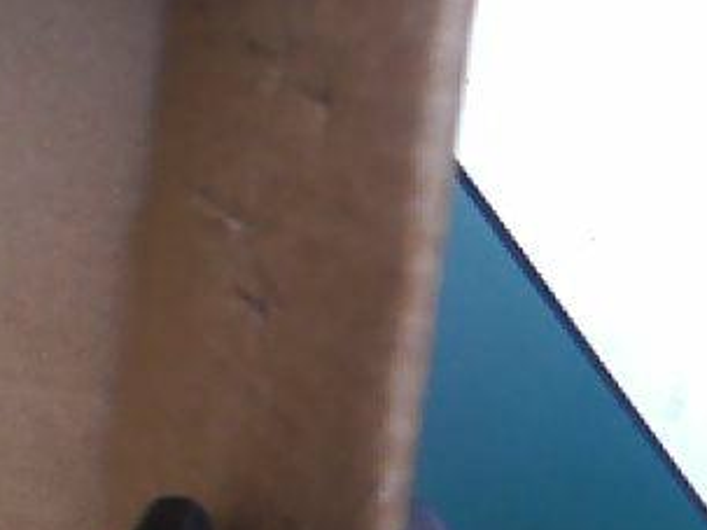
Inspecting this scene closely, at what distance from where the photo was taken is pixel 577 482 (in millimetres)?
269

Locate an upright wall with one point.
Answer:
(313,194)

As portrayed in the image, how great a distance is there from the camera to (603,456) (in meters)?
0.270

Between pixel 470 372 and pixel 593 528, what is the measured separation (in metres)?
0.047

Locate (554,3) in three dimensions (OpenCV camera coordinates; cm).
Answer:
(4.4, -5.8, 26.2)

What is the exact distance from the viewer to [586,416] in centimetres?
26.9

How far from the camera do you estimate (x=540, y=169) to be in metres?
0.263

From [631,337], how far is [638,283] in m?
0.012

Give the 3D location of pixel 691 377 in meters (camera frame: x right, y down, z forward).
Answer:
(0.078, 0.026, 0.273)

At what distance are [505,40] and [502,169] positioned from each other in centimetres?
2.8

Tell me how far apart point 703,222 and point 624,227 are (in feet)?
0.062

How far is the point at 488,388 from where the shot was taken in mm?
264

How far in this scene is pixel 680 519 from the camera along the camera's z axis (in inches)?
10.80

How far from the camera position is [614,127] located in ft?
0.873

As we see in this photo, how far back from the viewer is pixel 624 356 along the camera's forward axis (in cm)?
26.9
